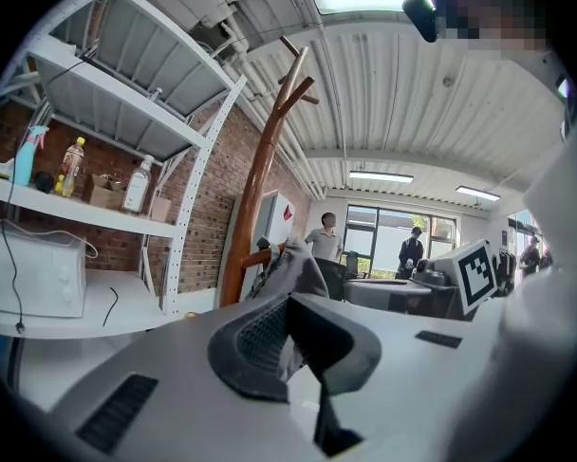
The camera is separated from the point at (274,96) by 1.5 meters.
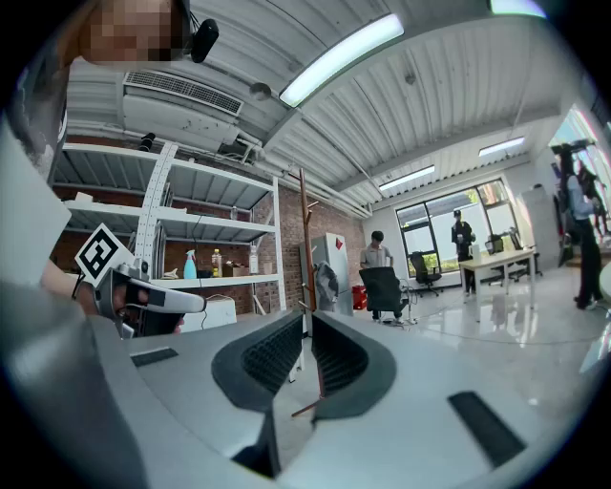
The camera is separated from the stand seen at (305,228) by 0.8 meters.
